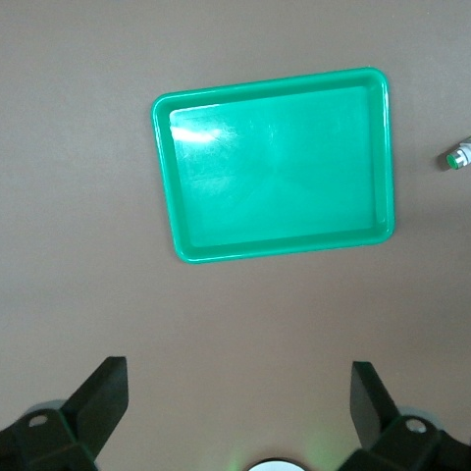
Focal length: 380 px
1. With the gripper opened to 70 centimeters, will the green tray at (271, 85) fit between the fingers?
yep
